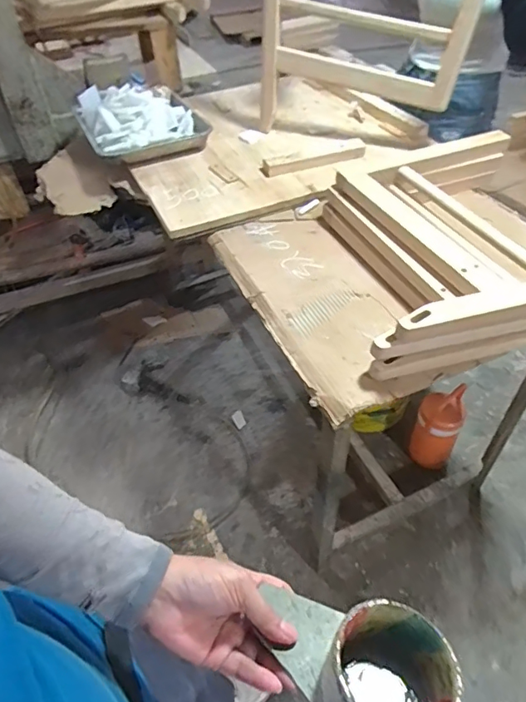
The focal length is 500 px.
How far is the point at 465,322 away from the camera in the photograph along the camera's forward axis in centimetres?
71.3

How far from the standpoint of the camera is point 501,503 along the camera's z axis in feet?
4.747

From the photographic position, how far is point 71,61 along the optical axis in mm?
1699

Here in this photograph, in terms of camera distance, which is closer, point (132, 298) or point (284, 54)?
point (284, 54)

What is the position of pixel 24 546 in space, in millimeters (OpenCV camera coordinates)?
(-161, 131, 337)

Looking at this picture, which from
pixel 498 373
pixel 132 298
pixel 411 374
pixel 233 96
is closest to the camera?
pixel 411 374

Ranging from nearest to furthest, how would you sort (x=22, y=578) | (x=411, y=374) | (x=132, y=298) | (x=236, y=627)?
(x=22, y=578) → (x=236, y=627) → (x=411, y=374) → (x=132, y=298)

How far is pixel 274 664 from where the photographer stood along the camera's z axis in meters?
0.371

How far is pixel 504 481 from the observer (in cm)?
148.9

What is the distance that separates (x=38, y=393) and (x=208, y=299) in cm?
76.3

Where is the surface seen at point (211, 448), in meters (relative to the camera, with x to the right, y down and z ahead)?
(-0.168, 0.313, 1.617)

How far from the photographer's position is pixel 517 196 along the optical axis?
2235 mm

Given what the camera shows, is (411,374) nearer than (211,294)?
Yes

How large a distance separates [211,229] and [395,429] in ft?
3.334

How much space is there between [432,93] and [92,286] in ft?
4.492

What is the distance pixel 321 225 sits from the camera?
3.397 feet

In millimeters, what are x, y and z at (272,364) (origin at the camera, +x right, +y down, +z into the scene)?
(32, 48, 1830)

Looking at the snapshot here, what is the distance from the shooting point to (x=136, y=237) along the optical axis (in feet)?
6.530

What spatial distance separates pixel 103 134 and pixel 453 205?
0.899 metres

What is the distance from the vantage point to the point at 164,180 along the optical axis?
1.138 metres

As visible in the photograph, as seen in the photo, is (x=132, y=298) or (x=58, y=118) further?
(x=132, y=298)

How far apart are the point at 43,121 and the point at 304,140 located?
76.3 centimetres

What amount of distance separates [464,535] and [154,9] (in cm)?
173.5
